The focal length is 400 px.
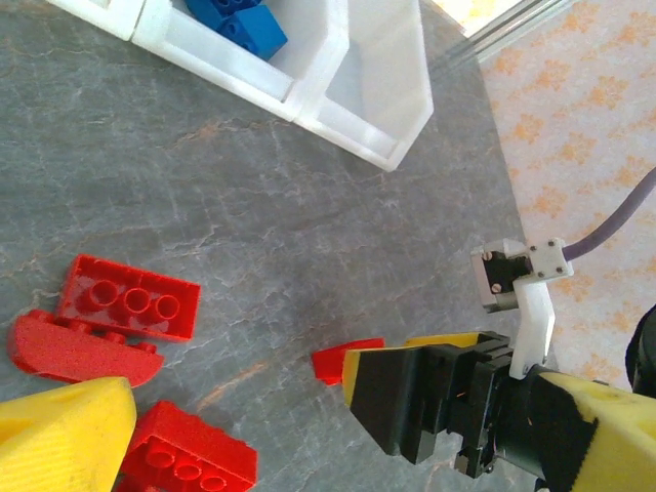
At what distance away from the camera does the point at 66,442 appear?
0.237 feet

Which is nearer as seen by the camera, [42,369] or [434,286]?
[42,369]

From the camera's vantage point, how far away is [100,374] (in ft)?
0.578

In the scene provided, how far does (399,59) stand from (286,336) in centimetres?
29.2

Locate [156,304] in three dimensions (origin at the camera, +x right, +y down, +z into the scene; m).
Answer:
(-0.087, 0.030, 0.210)

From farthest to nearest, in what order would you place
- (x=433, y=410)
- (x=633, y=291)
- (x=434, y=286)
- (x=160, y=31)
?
(x=633, y=291)
(x=434, y=286)
(x=160, y=31)
(x=433, y=410)

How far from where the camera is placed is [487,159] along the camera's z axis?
2.088 feet

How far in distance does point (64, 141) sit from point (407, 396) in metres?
0.232

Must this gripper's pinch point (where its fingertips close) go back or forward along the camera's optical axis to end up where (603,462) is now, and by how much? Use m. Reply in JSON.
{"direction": "back", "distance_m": 0.024}

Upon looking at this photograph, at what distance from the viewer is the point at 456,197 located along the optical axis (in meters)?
0.527

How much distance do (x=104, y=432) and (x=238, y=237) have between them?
204mm

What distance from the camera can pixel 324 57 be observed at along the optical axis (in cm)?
29.1

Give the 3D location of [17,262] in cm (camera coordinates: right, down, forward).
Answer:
(-14.7, 0.8, 19.3)

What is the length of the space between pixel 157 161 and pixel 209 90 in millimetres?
78

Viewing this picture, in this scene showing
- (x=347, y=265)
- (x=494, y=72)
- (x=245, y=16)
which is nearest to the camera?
(x=245, y=16)

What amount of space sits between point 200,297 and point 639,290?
0.622 meters

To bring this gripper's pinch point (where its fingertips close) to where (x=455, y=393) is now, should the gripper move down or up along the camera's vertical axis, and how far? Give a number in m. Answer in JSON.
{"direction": "down", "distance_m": 0.040}

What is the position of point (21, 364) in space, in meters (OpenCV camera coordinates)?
(-0.130, 0.051, 0.172)

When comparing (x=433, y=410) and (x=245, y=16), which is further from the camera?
(x=245, y=16)

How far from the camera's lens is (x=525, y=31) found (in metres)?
0.728

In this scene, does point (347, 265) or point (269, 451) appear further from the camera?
point (347, 265)

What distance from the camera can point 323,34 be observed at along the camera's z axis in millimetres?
287

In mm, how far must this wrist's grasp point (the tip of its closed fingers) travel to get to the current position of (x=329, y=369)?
200

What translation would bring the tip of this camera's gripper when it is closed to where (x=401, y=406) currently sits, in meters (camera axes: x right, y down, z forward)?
(0.040, 0.049, 0.118)

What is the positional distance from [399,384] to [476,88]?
2.069ft

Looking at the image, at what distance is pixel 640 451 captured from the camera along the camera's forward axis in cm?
6.1

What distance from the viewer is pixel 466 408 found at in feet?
0.659
